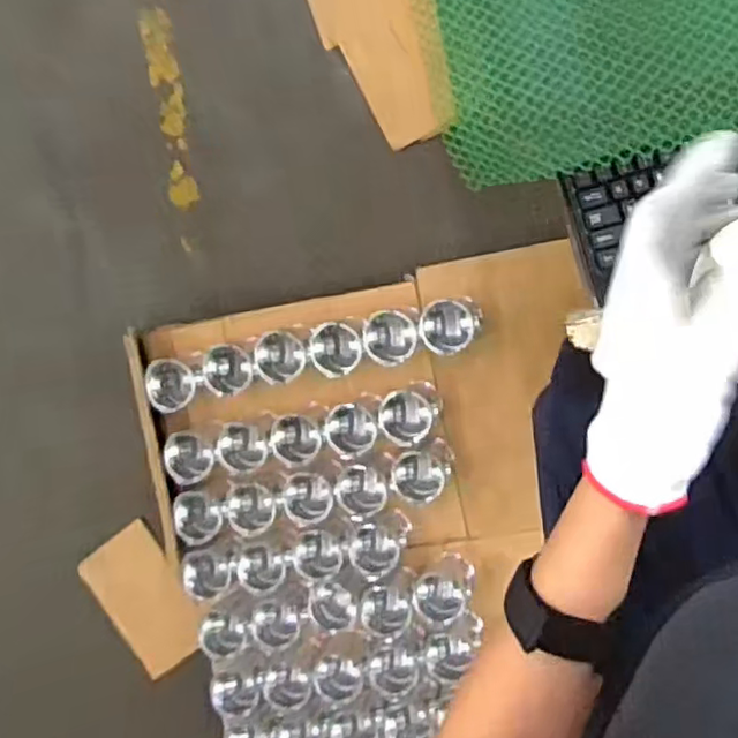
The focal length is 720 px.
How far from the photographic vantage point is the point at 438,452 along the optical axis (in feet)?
4.329

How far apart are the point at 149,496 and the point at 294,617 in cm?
49.4

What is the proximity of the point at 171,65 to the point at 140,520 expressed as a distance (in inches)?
37.37

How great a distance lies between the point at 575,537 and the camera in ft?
1.160

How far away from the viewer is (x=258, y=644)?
4.725 feet

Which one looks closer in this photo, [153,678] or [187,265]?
[187,265]

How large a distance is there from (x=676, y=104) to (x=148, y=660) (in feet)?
5.371

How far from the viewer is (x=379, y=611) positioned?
53.27 inches

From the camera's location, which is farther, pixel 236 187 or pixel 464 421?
pixel 236 187

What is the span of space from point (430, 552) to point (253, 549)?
1.031 feet

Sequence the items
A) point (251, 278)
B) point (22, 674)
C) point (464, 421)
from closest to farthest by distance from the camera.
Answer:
1. point (464, 421)
2. point (251, 278)
3. point (22, 674)

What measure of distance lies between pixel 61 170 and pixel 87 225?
139 millimetres

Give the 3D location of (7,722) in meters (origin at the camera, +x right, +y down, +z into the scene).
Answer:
(-0.661, 0.666, 1.728)

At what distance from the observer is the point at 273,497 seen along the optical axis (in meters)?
1.381

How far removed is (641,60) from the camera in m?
0.495

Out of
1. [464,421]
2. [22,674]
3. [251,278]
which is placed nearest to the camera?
[464,421]

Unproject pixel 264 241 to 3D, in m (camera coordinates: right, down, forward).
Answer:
(-0.197, -0.277, 1.561)

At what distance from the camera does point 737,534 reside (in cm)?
40.2

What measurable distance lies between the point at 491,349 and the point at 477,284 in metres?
0.120

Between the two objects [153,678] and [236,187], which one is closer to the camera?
[236,187]

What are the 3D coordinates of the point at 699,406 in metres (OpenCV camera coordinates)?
(0.151, 0.017, 0.307)

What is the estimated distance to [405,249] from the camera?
1452mm

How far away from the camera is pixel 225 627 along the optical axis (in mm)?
1457
